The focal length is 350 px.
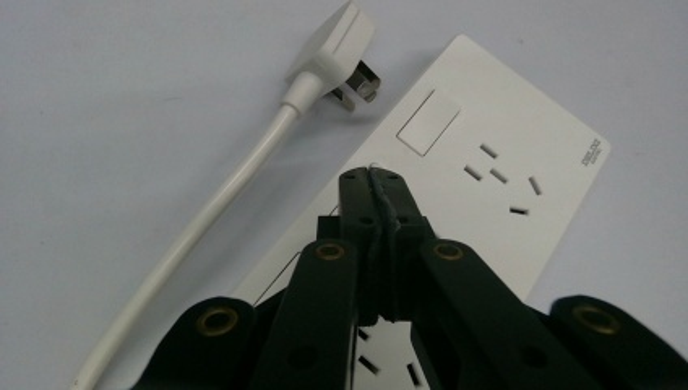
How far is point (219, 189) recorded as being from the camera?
12.6 cm

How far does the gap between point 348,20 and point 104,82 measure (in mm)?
113

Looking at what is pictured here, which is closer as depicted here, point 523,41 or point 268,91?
point 268,91

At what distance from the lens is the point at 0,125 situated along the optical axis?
0.485 ft

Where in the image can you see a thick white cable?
(203,218)

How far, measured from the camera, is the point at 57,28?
163mm

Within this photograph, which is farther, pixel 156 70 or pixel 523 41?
pixel 523 41

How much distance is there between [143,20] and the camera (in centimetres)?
16.9

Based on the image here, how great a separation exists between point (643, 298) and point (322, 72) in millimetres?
179

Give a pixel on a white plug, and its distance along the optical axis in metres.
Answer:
[336, 49], 0.136 metres

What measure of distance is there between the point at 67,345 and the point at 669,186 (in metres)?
0.283

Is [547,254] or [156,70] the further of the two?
[156,70]

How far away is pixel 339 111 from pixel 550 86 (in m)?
0.117

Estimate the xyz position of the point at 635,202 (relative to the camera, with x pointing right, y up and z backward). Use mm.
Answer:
(147, -3, -177)

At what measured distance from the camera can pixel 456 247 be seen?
76 millimetres

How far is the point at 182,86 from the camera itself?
163 millimetres

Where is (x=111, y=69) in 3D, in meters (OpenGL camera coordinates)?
(-0.107, 0.058, -0.161)

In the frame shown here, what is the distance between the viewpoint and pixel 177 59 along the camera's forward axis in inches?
6.54

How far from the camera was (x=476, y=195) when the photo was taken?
0.456 ft
